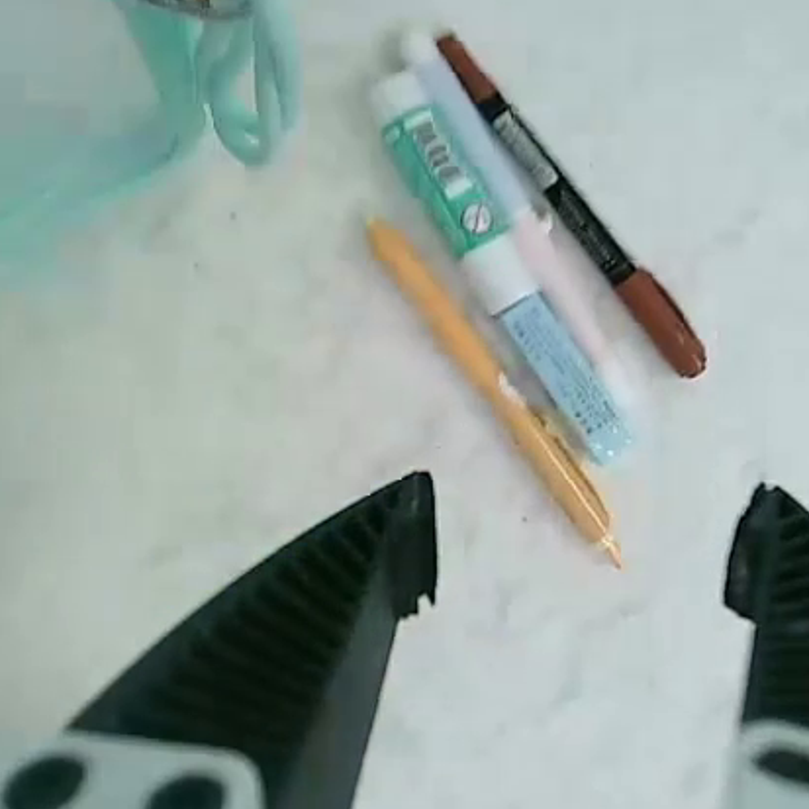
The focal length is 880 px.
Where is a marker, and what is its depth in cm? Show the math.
Position in the image: (641, 290)
Edge pixels: (446, 33), (700, 371)
Span in the image = sqrt((700 - 446)^2 + (371 - 33)^2) = 423 px
Actual span ≈ 14.8 cm
Distance from the camera = focal length * actual span / span in the image = 880 * 14.8 / 423 = 30.8 cm
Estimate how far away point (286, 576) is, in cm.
10.9
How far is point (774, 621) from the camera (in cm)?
9.7
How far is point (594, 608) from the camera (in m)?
0.303
